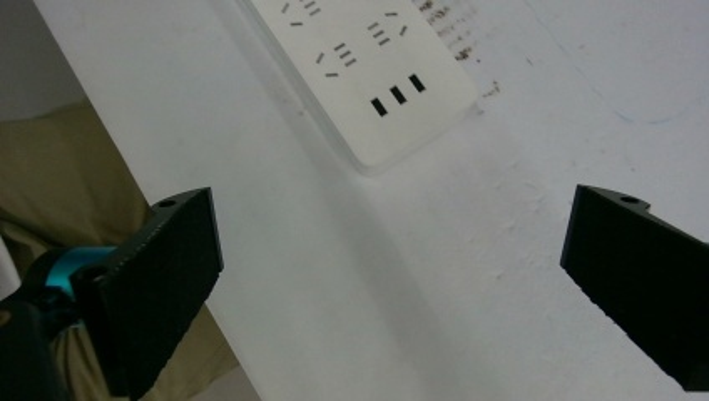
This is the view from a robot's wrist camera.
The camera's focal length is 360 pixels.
Looking at the spot at [576, 351] and the spot at [224, 19], the one further back is the spot at [224, 19].
The range from the camera to the spot at [544, 383] is 22cm.
The actual distance between the spot at [544, 366] and the spot at [544, 383] is close to 1cm.
The straight-line distance between the spot at [224, 19] and the spot at [233, 184] is 12cm.
The spot at [576, 351] and the spot at [275, 380] are 19cm apart.
The camera sees the spot at [616, 376] at a depth of 22cm.
The camera is separated from the spot at [275, 380] by 23cm.
From the lens, the spot at [233, 184] is about 25cm away.
